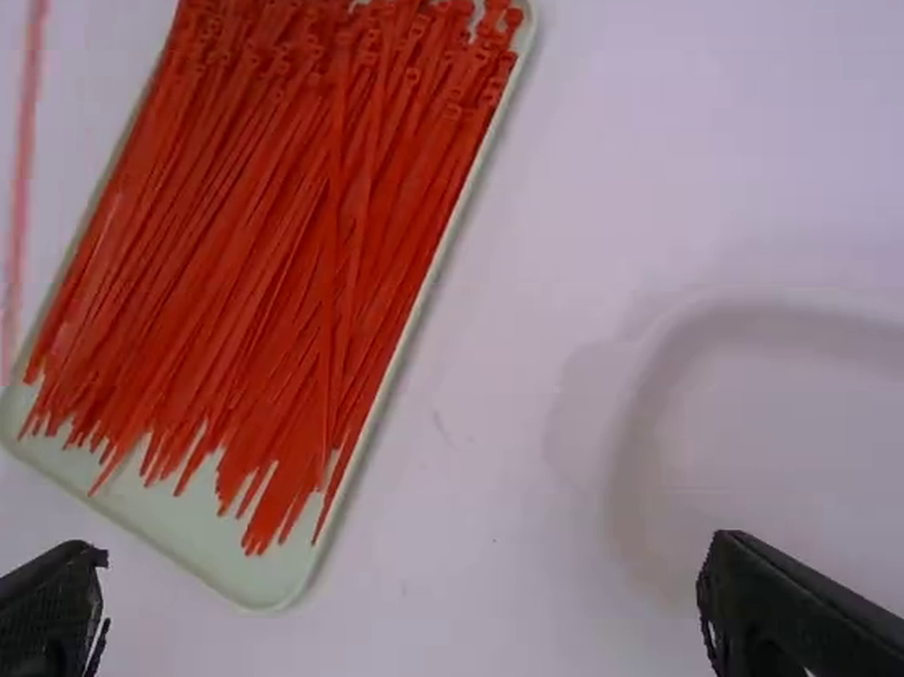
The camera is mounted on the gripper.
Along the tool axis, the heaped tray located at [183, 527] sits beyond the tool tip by 210 millimetres.
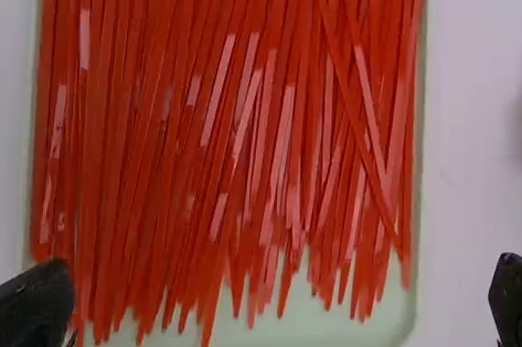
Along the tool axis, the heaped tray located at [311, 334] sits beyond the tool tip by 138 millimetres.
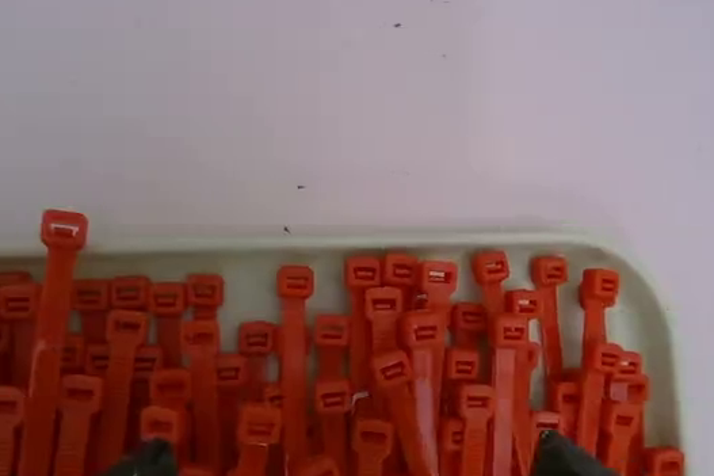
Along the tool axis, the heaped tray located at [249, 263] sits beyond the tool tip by 59 millimetres.
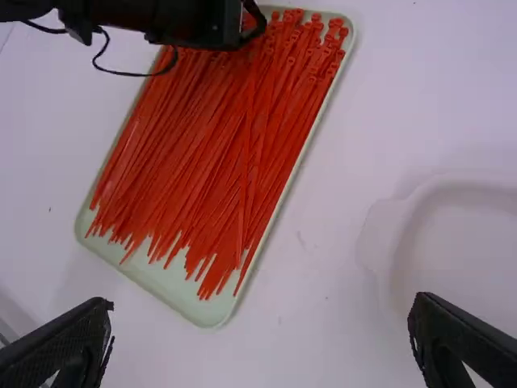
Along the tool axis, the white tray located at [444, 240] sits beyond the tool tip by 160 millimetres.
